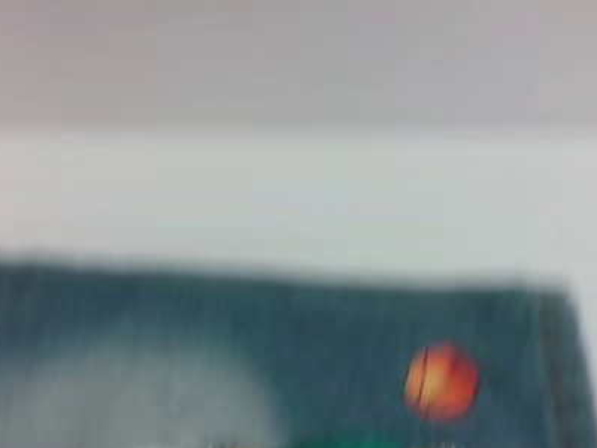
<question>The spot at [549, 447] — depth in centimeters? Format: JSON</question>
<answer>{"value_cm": 32.2}</answer>
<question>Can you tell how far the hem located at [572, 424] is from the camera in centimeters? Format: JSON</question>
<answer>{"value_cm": 33.0}</answer>
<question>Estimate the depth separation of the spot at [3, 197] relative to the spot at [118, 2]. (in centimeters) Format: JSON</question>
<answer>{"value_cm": 6.4}</answer>
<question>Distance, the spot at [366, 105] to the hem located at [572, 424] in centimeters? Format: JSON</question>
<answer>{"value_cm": 17.8}</answer>
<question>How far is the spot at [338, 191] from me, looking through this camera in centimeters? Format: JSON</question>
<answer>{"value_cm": 44.5}</answer>
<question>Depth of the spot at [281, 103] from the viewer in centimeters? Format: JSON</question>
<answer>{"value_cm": 43.1}</answer>
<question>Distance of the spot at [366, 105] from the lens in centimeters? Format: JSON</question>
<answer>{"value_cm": 42.9}</answer>
